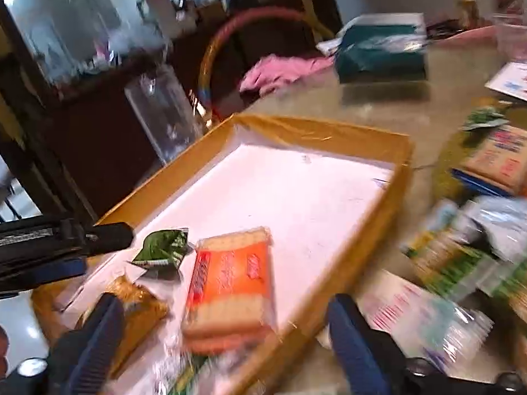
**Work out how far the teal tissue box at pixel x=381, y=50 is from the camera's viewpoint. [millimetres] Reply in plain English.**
The z-distance from the camera to the teal tissue box at pixel x=381, y=50 is 417 millimetres.

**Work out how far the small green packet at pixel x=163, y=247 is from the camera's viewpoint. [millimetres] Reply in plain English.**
The z-distance from the camera to the small green packet at pixel x=163, y=247 is 289 millimetres.

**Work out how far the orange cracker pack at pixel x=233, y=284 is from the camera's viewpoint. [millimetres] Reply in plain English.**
The z-distance from the camera to the orange cracker pack at pixel x=233, y=284 is 225 millimetres.

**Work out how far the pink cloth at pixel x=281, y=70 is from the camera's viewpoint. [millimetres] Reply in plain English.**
The z-distance from the camera to the pink cloth at pixel x=281, y=70 is 631 millimetres.

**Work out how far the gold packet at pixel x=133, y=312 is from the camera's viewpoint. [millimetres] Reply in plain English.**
The z-distance from the camera to the gold packet at pixel x=133, y=312 is 244 millimetres.

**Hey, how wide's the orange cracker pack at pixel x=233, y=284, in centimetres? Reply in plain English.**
The width of the orange cracker pack at pixel x=233, y=284 is 5.8 centimetres.

